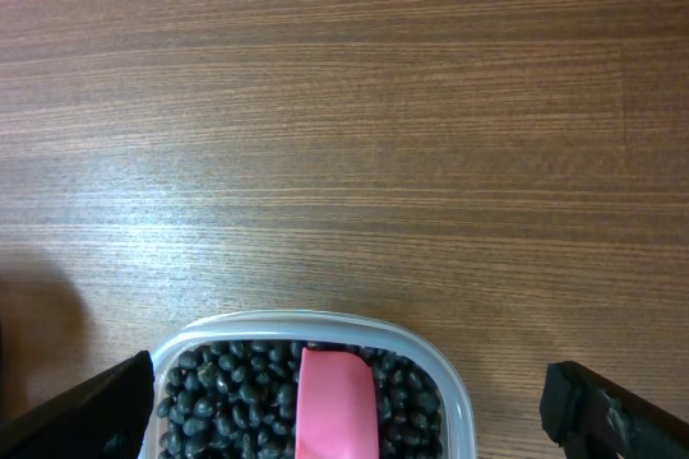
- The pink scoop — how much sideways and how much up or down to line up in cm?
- Left 0.8 centimetres; down 7.9 centimetres.
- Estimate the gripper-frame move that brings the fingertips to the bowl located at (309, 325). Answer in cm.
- Left 2.1 centimetres; down 4.8 centimetres; forward 8.2 centimetres.
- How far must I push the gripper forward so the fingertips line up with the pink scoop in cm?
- ~5.6 centimetres.
